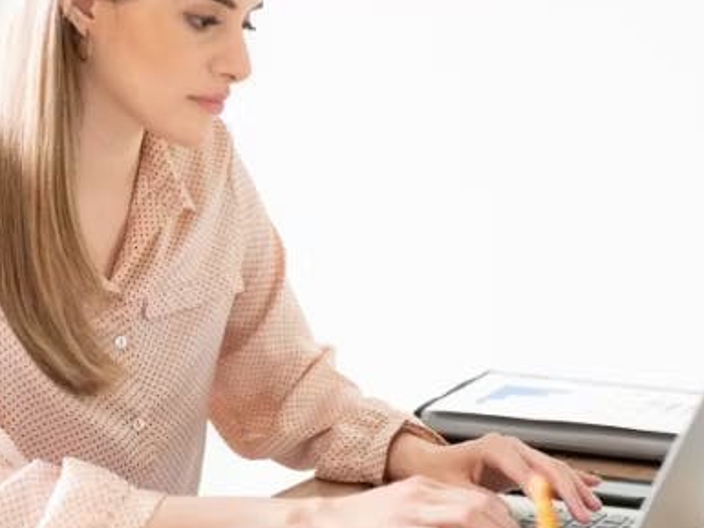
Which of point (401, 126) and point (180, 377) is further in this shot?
point (401, 126)

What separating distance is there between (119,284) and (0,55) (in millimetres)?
226

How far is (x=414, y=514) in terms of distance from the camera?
3.69 ft

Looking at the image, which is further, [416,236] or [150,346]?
[416,236]

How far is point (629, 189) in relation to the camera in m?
2.05

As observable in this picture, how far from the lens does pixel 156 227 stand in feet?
4.84

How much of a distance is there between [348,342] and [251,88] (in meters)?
0.38

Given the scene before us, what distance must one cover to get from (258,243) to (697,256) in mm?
664

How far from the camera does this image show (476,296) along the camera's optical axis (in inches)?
85.0

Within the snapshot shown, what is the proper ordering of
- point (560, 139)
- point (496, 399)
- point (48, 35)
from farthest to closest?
1. point (560, 139)
2. point (496, 399)
3. point (48, 35)

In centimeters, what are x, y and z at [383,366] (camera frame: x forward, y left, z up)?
(223, -4, -14)

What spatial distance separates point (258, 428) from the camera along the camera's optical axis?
5.18 feet

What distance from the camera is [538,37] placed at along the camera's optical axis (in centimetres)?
207

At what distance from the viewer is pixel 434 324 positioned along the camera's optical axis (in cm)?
219

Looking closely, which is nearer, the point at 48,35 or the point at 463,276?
the point at 48,35

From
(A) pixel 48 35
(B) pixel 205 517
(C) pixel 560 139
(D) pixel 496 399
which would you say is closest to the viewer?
(B) pixel 205 517

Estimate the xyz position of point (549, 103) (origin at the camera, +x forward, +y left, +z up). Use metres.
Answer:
(2.08, -0.25, 0.20)

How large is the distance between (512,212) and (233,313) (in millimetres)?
626

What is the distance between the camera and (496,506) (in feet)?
3.86

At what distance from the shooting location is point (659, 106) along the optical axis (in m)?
2.03

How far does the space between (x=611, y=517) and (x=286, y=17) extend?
109cm

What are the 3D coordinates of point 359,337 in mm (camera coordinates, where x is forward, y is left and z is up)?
(2245, -10, -100)

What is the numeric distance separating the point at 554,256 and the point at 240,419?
64cm
